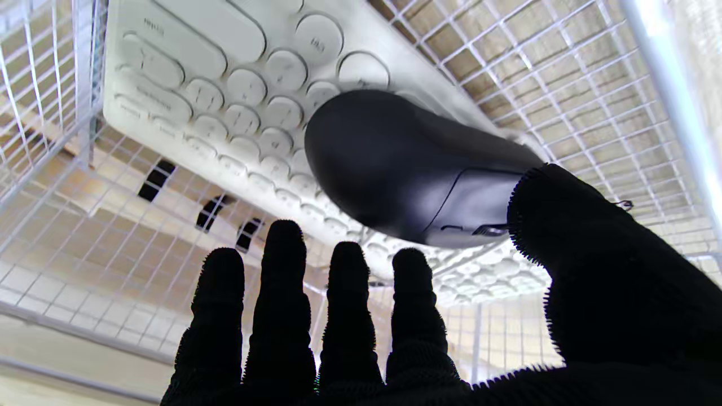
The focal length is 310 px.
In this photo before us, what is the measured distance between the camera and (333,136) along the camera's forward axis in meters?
0.13

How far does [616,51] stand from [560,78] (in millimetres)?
21

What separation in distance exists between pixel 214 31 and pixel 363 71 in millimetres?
59

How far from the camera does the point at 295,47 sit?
0.12m

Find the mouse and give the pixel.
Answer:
(406, 170)

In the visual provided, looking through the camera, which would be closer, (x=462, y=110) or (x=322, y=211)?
(x=462, y=110)

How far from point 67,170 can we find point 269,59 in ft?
1.09

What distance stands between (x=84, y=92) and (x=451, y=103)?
0.735 feet

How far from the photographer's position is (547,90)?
0.15m

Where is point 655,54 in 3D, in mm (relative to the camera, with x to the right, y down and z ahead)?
(125, -62, 124)

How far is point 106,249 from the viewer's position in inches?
13.23

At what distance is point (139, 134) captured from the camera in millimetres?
175

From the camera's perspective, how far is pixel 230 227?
16.23 inches

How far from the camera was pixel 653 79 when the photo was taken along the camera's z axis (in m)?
0.13

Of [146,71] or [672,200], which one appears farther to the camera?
[672,200]

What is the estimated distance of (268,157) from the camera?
0.17 metres

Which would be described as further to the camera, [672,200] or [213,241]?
[213,241]

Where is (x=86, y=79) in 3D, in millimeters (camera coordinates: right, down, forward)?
(-162, -77, 186)
